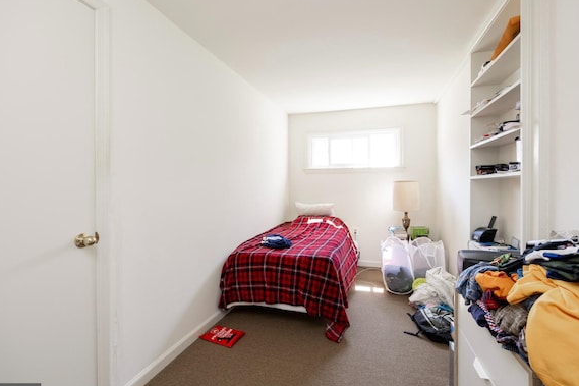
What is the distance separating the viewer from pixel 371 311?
2465mm

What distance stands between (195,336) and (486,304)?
6.70 feet

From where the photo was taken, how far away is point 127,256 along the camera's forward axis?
5.00 ft

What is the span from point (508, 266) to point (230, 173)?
2283 millimetres

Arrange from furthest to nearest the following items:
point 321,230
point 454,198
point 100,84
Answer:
1. point 321,230
2. point 454,198
3. point 100,84

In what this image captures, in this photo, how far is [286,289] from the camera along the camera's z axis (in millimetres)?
2201

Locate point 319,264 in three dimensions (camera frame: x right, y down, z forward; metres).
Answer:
(0.26, 0.61, 2.15)

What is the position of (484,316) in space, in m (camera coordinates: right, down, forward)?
(0.71, 0.44, 0.88)

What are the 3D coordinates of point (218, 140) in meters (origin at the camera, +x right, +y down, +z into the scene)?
(-0.68, -0.52, 2.40)

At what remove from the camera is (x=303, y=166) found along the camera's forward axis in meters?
4.27

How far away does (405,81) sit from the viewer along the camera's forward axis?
2858mm

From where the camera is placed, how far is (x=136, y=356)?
5.16 ft

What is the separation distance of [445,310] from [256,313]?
1.73m

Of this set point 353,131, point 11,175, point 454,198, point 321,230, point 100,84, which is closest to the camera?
point 11,175

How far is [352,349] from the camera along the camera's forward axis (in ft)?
6.26

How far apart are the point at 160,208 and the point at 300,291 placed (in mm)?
1318

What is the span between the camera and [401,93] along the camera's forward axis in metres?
3.22

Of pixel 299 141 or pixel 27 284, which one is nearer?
pixel 27 284

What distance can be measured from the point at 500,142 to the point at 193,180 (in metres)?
2.46

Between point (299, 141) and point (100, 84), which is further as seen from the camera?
point (299, 141)

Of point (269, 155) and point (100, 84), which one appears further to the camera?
point (269, 155)

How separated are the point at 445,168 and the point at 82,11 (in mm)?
3600

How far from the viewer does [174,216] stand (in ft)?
6.14
